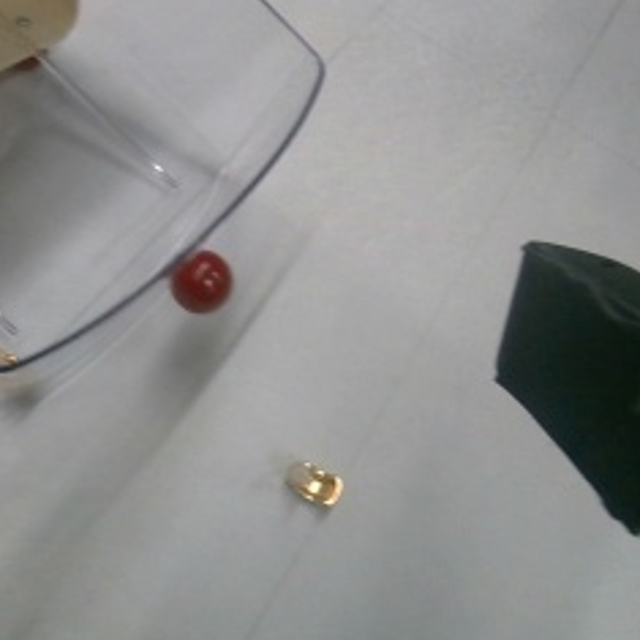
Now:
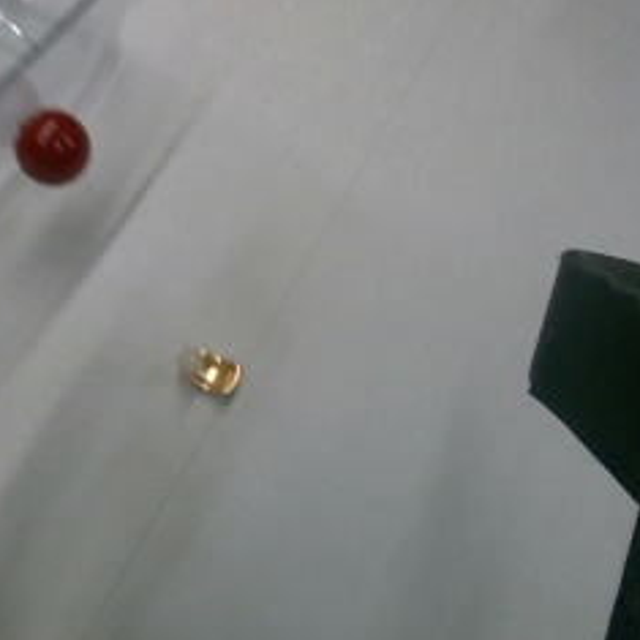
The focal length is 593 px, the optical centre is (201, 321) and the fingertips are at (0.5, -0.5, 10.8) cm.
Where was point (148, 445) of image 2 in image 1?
[256, 546]
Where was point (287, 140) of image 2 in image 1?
[378, 276]
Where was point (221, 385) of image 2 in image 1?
[323, 497]
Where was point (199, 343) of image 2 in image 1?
[304, 456]
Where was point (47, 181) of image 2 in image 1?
[195, 309]
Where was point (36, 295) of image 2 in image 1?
[163, 401]
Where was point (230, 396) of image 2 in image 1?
[330, 507]
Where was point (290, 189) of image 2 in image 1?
[380, 320]
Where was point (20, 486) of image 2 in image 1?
[144, 575]
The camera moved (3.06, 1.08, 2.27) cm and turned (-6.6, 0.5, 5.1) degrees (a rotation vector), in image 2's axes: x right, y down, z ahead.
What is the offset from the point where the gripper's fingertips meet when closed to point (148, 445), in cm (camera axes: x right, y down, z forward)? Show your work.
Same point in image 1: (256, 546)
Lens distortion: small
Without the rotation = (256, 546) rotated by (6.6, -0.5, -5.1) degrees = (265, 465)
Parallax in x = 265 - 148 = 117 px
Pixels from centre = 265 - 201 = 64 px
Depth = (focal length · move right - pixels from centre · move ahead) / parallax = (593 · 3.06 - 64 · 2.27) / 117 = (1814.58 - 145.28) / 117 = 1669.3 / 117 = 14.3 cm
Right of the camera = (x - centre x) · depth / focal length = (148 - 201) · 14.3 / 593 = -1.3 cm
Down from the camera = (y - centre y) · depth / focal length = (445 - 321) · 14.3 / 593 = 3.0 cm
From the fingertips = (right, down, depth) - fingertips = (-1.3, 3.0, 14.3) - (0.5, -0.5, 10.8) = (-1.8, 3.5, 3.5) cm
Between the fingers? no
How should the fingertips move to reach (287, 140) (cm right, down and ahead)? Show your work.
Same point in image 1: (378, 276)
Lens distortion: small
Without the rotation = (378, 276) rotated by (6.6, -0.5, -5.1) degrees = (368, 191)
Parallax in x = 368 - 287 = 81 px
Pixels from centre = 368 - 201 = 167 px
Depth = (focal length · move right - pixels from centre · move ahead) / parallax = (593 · 3.06 - 167 · 2.27) / 81 = (1814.58 - 379.09) / 81 = 1435.49 / 81 = 17.7 cm
Right of the camera = (x - centre x) · depth / focal length = (287 - 201) · 17.7 / 593 = 2.6 cm
Down from the camera = (y - centre y) · depth / focal length = (140 - 321) · 17.7 / 593 = -5.4 cm
From the fingertips = (right, down, depth) - fingertips = (2.6, -5.4, 17.7) - (0.5, -0.5, 10.8) = (2.1, -4.9, 6.9) cm
Between the fingers? no
